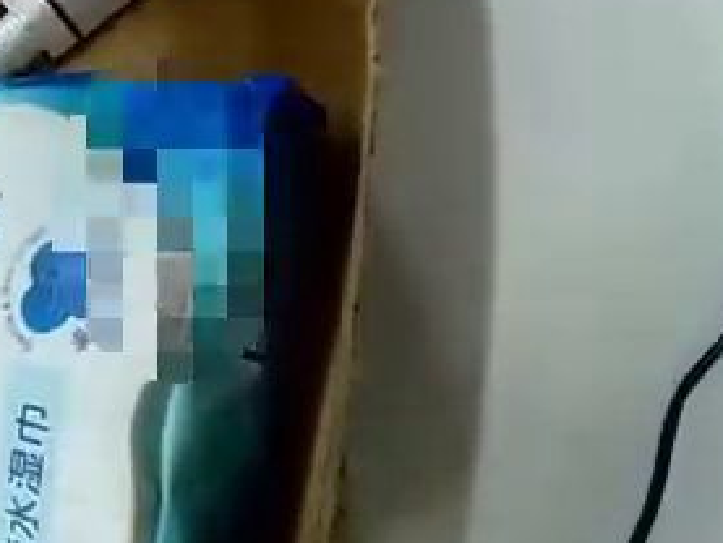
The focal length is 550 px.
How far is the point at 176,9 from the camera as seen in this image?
6.56 inches

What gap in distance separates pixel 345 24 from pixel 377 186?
56mm

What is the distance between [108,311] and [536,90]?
138 mm

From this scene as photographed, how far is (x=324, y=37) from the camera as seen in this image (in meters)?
0.16

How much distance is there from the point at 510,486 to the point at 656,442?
4.6 cm

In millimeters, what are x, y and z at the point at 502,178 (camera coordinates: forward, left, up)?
(153, -40, 27)

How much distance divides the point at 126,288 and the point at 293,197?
0.141ft

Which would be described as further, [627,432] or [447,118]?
[447,118]

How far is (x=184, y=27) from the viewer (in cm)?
16.4

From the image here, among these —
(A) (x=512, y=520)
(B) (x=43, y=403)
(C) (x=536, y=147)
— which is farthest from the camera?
(C) (x=536, y=147)

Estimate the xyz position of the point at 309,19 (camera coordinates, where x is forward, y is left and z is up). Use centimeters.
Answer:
(16.3, 1.4, 8.1)

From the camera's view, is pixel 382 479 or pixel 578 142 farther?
pixel 578 142

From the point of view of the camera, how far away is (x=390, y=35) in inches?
6.51

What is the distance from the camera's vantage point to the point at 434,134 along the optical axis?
0.16 meters

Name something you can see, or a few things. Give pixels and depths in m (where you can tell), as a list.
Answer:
- white tabletop [572,238]: 0.148 m
- black cable [679,395]

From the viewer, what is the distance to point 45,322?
0.08 metres

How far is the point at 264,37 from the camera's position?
162 mm

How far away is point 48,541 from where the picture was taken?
74mm
